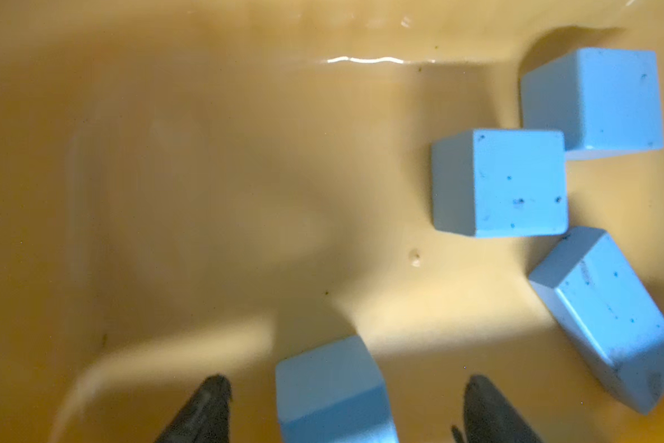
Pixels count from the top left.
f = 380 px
Prompt: How far away from the viewer does the bin near (156, 45) sit (inches)?
Response: 4.5 inches

Prompt: Tell me how far the end effector's fingertips are from the cube near (589, 288). Report lengths in inches.
Response: 3.7 inches

Prompt: My fingers vs the bin near (156, 45): how far apart, left to right (inches)?
Response: 2.3 inches to the left

